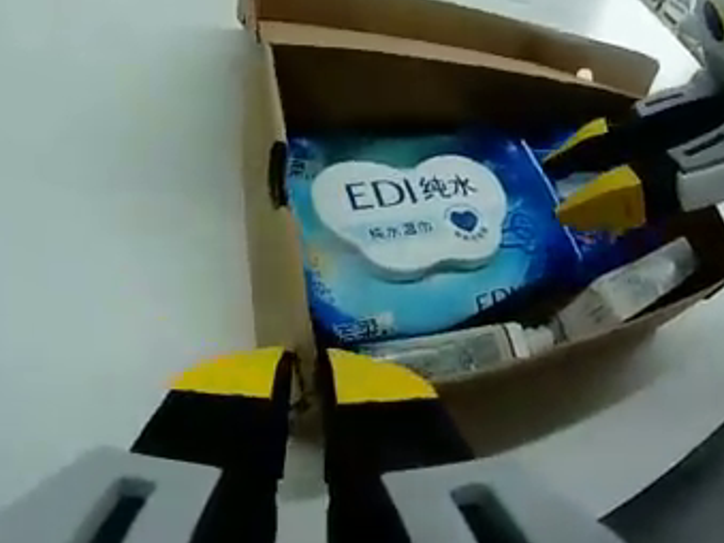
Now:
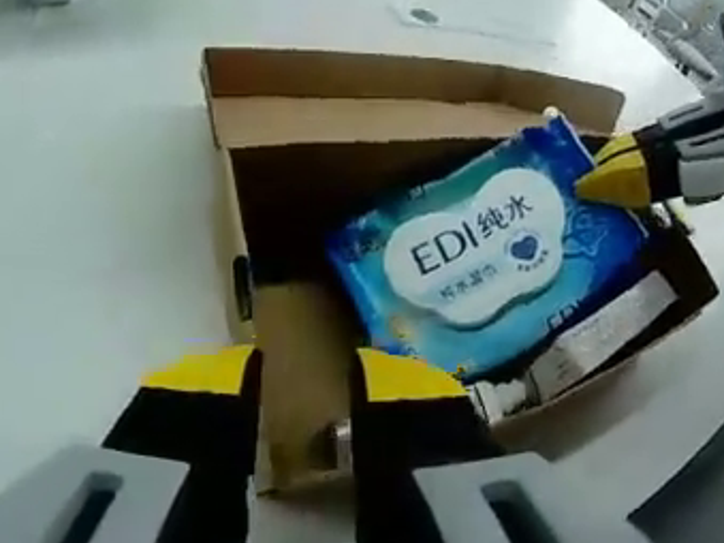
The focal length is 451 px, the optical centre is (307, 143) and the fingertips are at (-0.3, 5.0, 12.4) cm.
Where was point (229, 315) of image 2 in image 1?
[254, 231]
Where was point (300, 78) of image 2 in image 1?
[339, 7]
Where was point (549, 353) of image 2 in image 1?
[583, 298]
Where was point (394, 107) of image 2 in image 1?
[431, 47]
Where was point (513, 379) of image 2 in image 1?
[541, 325]
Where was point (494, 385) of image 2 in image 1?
[523, 328]
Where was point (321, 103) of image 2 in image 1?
[359, 34]
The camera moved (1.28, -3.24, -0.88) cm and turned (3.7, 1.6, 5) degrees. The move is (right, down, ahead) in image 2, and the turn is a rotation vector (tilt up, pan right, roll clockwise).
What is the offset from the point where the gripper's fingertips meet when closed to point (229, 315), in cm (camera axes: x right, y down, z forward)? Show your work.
Match in image 1: (254, 231)
Lens distortion: too large to triangulate
Depth ≈ 23.2 cm
Right of the camera ≈ -4.3 cm
Down from the camera ≈ 9.4 cm
Offset = (right, down, depth) - fingertips = (-4.3, 9.4, 23.2) - (-0.3, 5.0, 12.4) = (-4.0, 4.4, 10.8) cm
Is that point where the fingertips would close? no
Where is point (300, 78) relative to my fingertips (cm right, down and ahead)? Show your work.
Match in image 1: (339, 7)
Lens distortion: too large to triangulate
Depth ≈ 37.1 cm
Right of the camera = (x - centre x) · depth / focal length = (300 - 307) · 37.1 / 451 = -0.6 cm
Down from the camera = (y - centre y) · depth / focal length = (78 - 143) · 37.1 / 451 = -5.3 cm
Offset = (right, down, depth) - fingertips = (-0.6, -5.3, 37.1) - (-0.3, 5.0, 12.4) = (-0.3, -10.3, 24.7) cm
Is that point where the fingertips would close? no
